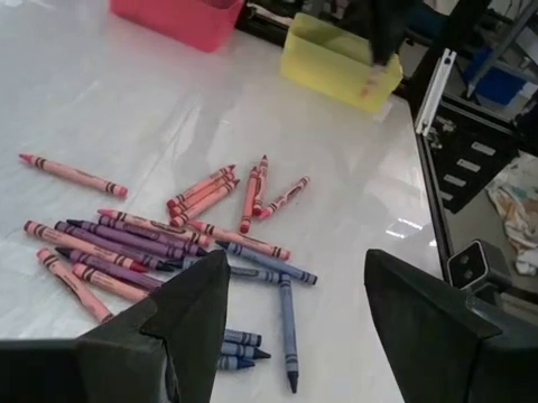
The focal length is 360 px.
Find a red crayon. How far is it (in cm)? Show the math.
Pixel: (47, 166)
Opposite edges: (21, 157), (127, 192)
Apparent size = sqrt((127 - 21)^2 + (192 - 157)^2) = 112 px
Actual size ≈ 9.3 cm
Distance = focal length * actual size / apparent size = 360 * 9.3 / 112 = 29.9 cm
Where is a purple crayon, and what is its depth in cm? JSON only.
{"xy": [186, 245], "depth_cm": 28.8}
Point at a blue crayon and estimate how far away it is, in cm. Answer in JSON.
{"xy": [290, 270], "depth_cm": 30.5}
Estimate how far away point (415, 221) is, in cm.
42.3
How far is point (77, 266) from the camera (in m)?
0.249
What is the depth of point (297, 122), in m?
0.503
